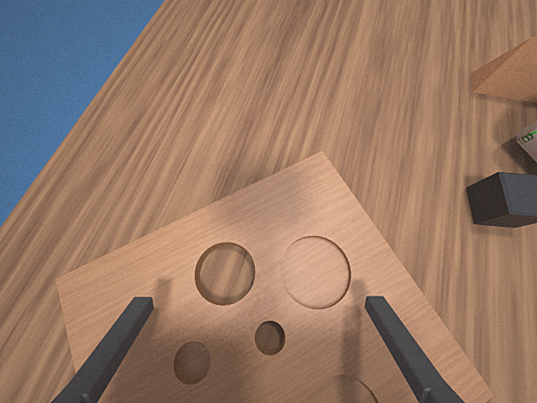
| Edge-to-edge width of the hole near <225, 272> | 3.8 centimetres |
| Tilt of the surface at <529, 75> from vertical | 0 degrees |
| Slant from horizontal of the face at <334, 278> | 0 degrees |
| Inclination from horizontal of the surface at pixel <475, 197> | 90 degrees |
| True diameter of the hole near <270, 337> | 1.7 centimetres |
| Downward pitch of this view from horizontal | 70 degrees |
